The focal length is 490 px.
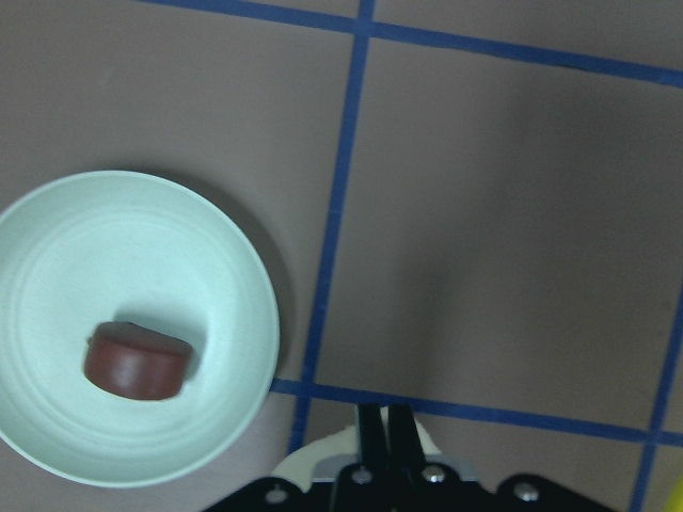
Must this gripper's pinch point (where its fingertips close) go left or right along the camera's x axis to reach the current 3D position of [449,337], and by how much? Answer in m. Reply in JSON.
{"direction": "right", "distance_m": 0.058}

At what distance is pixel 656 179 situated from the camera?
1.068 feet

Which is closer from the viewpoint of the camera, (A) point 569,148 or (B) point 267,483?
(B) point 267,483

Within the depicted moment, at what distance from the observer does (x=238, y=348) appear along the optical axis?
327 mm

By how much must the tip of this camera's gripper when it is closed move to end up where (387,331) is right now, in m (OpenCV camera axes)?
(0.016, -0.007, 0.172)

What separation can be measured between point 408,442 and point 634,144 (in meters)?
0.286

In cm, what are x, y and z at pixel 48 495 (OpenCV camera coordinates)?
(-20.6, 16.7, 34.0)

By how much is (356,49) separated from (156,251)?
184 mm

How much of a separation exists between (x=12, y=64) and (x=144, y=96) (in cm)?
8.7

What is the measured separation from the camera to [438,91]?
319 millimetres

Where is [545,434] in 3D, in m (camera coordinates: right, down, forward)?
(0.137, 0.124, 0.339)

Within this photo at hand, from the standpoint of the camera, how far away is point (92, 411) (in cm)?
33.0

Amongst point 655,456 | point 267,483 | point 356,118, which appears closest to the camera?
point 267,483

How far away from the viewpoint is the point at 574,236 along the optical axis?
32.8 centimetres

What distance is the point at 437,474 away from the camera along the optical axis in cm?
11.3

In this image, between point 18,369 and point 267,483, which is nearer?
point 267,483

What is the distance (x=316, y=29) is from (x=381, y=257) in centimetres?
15.3

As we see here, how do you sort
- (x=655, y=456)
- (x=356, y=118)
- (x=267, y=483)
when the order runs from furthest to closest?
(x=655, y=456) → (x=356, y=118) → (x=267, y=483)

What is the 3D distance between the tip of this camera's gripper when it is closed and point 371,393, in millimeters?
179

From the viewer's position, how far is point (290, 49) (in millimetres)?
316

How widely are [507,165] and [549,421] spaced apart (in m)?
0.177

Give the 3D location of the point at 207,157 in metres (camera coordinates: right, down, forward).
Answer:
(-0.090, -0.064, 0.321)

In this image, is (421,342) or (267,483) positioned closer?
(267,483)

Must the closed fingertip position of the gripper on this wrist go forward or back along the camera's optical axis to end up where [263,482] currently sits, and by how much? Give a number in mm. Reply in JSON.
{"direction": "back", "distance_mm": 53}

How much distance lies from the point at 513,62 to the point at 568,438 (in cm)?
25.6

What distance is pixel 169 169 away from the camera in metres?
0.321

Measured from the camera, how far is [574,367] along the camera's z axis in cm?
33.6
